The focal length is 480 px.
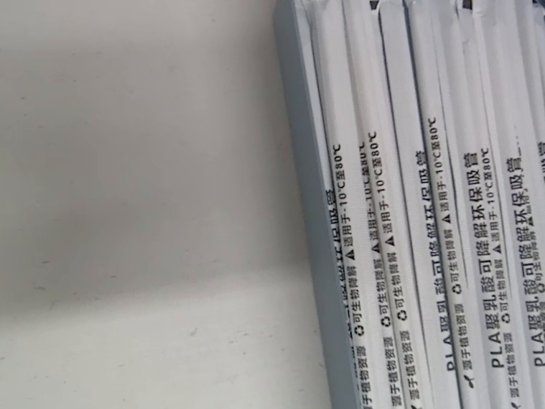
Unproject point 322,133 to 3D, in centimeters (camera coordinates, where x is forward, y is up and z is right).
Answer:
(21.4, 2.9, 2.1)

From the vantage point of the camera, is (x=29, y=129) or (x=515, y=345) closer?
(x=29, y=129)

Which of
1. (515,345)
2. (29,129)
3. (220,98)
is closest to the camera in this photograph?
(29,129)

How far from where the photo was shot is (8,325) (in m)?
0.17

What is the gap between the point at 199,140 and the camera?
0.20 m

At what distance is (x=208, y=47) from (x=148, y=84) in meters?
0.03

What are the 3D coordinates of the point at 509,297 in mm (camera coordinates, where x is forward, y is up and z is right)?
(229, -40, 109)

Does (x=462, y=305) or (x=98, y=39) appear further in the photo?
(x=462, y=305)

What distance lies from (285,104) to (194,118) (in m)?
0.04

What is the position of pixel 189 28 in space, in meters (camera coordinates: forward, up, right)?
(0.206, 0.071, -0.036)

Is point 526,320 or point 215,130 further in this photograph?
point 526,320

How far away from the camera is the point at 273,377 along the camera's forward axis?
20.2 centimetres

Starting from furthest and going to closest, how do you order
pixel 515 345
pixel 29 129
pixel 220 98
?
1. pixel 515 345
2. pixel 220 98
3. pixel 29 129

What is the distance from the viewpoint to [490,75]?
9.46 inches

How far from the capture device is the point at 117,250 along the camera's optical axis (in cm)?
18.8

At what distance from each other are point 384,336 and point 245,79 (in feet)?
0.39

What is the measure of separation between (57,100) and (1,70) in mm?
23

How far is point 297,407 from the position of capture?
203 millimetres

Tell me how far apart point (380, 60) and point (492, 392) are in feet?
0.49

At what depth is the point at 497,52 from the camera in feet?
0.80

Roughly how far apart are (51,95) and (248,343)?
123 mm

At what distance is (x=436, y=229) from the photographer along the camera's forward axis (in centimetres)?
22.4

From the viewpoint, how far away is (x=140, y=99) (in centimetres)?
19.7
